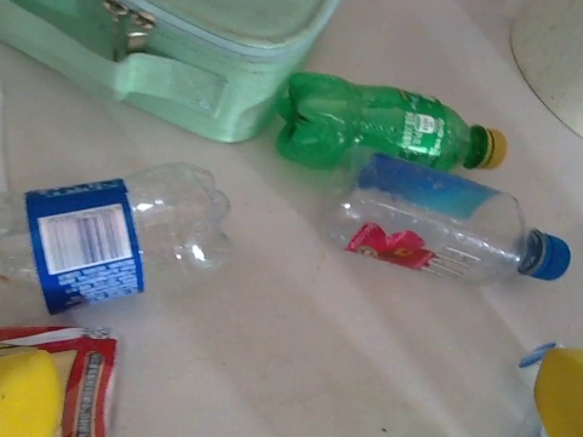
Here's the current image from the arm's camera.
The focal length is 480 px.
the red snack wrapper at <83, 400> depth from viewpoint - 17 centimetres
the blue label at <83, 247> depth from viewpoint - 20 centimetres
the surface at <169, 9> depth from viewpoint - 23 centimetres
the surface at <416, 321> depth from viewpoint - 30 centimetres
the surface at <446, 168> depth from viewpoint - 32 centimetres
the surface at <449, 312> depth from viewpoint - 31 centimetres
